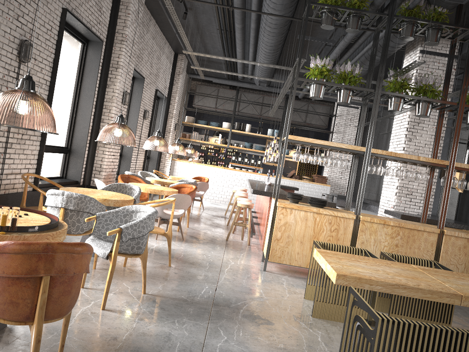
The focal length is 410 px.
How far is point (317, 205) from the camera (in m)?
6.18
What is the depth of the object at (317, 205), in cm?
620.1
